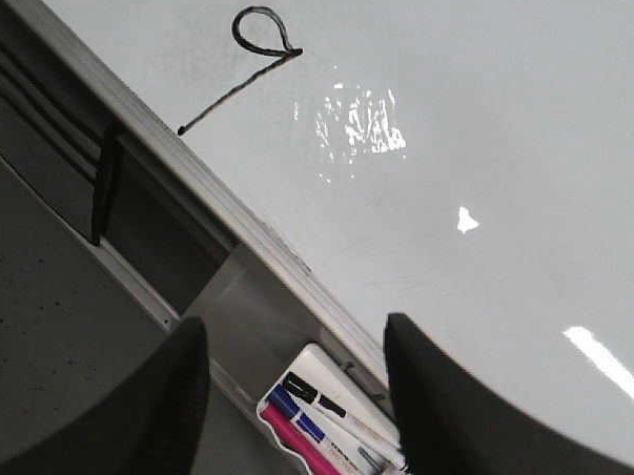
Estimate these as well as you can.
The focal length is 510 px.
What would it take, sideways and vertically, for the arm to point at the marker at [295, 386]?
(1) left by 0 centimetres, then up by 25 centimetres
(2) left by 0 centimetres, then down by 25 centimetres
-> 2
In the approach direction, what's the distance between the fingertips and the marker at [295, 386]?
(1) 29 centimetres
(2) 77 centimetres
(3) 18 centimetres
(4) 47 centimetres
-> 1
